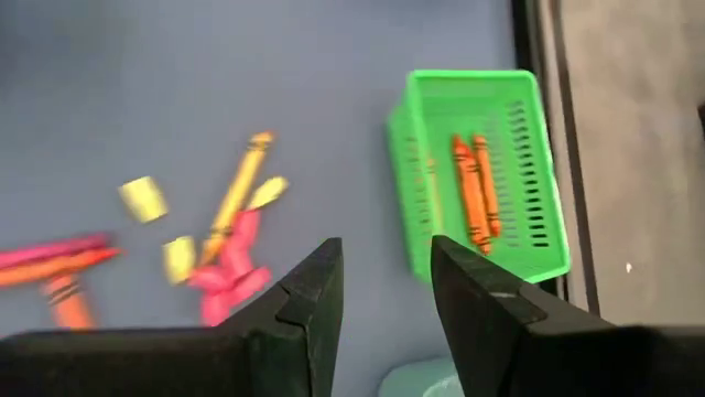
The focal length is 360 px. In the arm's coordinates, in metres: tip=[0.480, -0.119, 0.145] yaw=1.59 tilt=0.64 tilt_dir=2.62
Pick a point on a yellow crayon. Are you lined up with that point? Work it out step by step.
Yellow crayon: at (262, 138)
Where the gripper would land, going straight down: (289, 261)
Error right in the picture ≈ -0.022 m
Error up in the picture ≈ 0.080 m
Picture right, in the arm's axes = (cos(yaw), sin(yaw)) = (cos(1.59), sin(1.59)) = (-0.019, 1.000)
Picture up, in the arm's axes = (-sin(yaw), cos(yaw)) = (-1.000, -0.019)
Move = error right * picture right + error up * picture up = -0.022 * (-0.019, 1.000) + 0.080 * (-1.000, -0.019) = (-0.080, -0.024) m
Goal = tip + move = (0.480, -0.119) + (-0.080, -0.024) = (0.400, -0.143) m
Distance to move = sqrt((-0.080)^2 + (-0.024)^2) = 0.084 m
Lined up (within 0.02 m)? 0.084 >= 0.02, so no
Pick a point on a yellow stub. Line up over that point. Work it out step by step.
Yellow stub: at (140, 192)
Where the gripper would land, going straight down: (289, 261)
Error right in the picture ≈ -0.090 m
Error up in the picture ≈ 0.039 m
Picture right, in the arm's axes = (cos(yaw), sin(yaw)) = (cos(1.59), sin(1.59)) = (-0.019, 1.000)
Picture up, in the arm's axes = (-sin(yaw), cos(yaw)) = (-1.000, -0.019)
Move = error right * picture right + error up * picture up = -0.090 * (-0.019, 1.000) + 0.039 * (-1.000, -0.019) = (-0.037, -0.091) m
Goal = tip + move = (0.480, -0.119) + (-0.037, -0.091) = (0.443, -0.210) m
Distance to move = sqrt((-0.037)^2 + (-0.091)^2) = 0.098 m
Lined up before moving (within 0.02 m)? 0.098 >= 0.02, so no
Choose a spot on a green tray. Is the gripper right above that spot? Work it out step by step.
Green tray: at (464, 103)
Where the gripper would land, going straight down: (289, 261)
Error right in the picture ≈ 0.130 m
Error up in the picture ≈ 0.124 m
Picture right, in the arm's axes = (cos(yaw), sin(yaw)) = (cos(1.59), sin(1.59)) = (-0.019, 1.000)
Picture up, in the arm's axes = (-sin(yaw), cos(yaw)) = (-1.000, -0.019)
Move = error right * picture right + error up * picture up = 0.130 * (-0.019, 1.000) + 0.124 * (-1.000, -0.019) = (-0.126, 0.128) m
Goal = tip + move = (0.480, -0.119) + (-0.126, 0.128) = (0.354, 0.009) m
Distance to move = sqrt((-0.126)^2 + 0.128^2) = 0.180 m
Lined up (within 0.02 m)? 0.180 >= 0.02, so no
